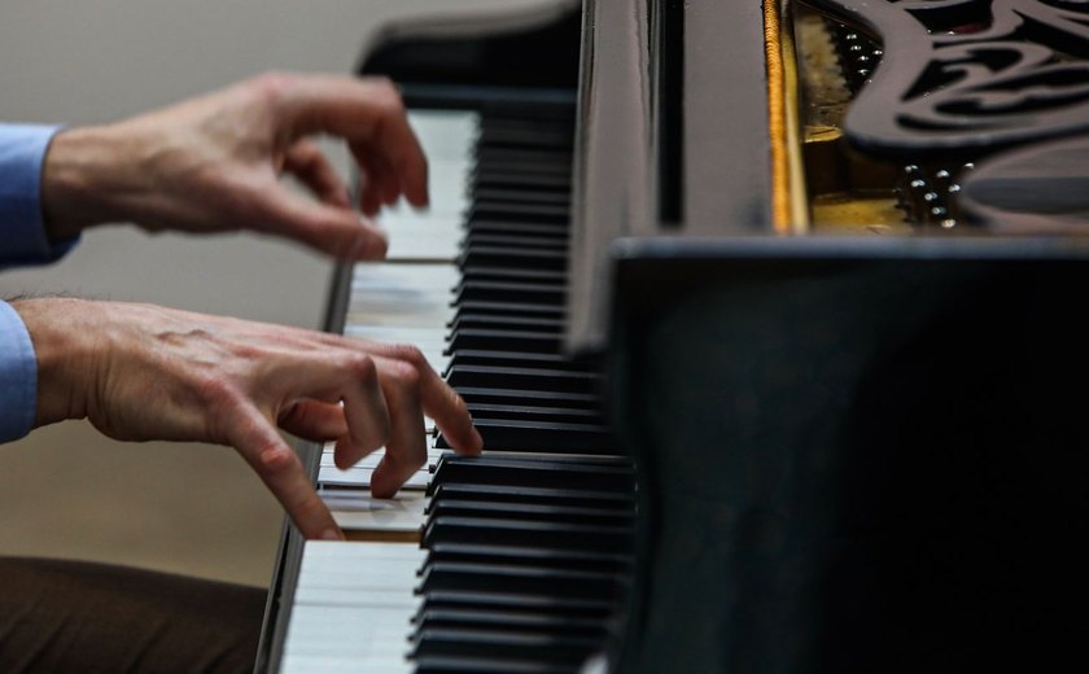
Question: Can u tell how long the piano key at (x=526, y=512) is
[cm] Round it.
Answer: About 9 centimeters.

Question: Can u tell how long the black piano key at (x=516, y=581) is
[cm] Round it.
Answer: About 8 centimeters.

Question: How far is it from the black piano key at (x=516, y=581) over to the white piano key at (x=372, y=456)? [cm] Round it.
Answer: About 15 centimeters.

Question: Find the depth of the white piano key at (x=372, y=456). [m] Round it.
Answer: About 1.03 meters.

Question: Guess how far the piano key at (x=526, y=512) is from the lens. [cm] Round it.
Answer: About 95 centimeters.

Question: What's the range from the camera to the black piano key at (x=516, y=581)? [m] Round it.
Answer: About 0.91 meters.

